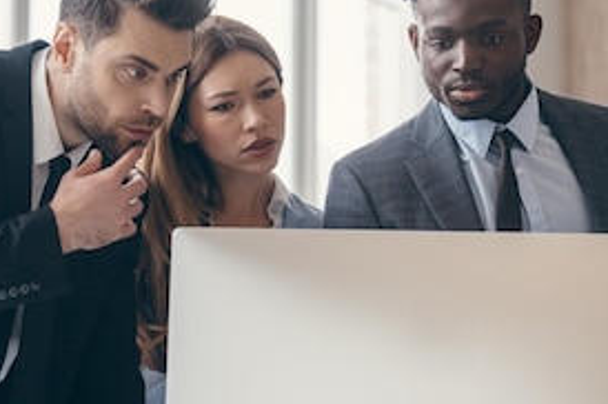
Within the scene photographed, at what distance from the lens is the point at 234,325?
209cm

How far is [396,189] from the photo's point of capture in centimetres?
268

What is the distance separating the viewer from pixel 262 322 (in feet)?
6.83

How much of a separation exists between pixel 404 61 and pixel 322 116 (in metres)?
0.45

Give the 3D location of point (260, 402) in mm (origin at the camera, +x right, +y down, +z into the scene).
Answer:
(-45, 209, 2081)

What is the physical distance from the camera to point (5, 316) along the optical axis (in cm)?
250

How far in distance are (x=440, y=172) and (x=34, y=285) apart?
61 cm

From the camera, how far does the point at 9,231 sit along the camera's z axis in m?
2.36

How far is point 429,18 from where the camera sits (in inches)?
106

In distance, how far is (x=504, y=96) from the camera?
2.67 m

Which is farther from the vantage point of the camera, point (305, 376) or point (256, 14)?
point (256, 14)

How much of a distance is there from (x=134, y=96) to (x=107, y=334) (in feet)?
1.01

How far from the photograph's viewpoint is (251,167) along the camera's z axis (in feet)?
9.91

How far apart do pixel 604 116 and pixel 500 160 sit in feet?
0.74

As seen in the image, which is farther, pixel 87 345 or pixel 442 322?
pixel 87 345

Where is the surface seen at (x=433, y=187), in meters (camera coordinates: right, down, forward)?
(0.17, -0.02, 2.67)

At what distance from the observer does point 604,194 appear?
8.93ft

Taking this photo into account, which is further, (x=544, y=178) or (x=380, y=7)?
(x=380, y=7)

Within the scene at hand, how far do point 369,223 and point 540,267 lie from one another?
637 millimetres

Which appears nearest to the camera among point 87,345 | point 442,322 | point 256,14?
point 442,322

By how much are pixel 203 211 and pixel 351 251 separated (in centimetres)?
96

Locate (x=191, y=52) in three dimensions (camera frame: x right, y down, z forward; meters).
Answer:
(-0.16, -0.21, 2.85)

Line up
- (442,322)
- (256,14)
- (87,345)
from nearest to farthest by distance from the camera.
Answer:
1. (442,322)
2. (87,345)
3. (256,14)
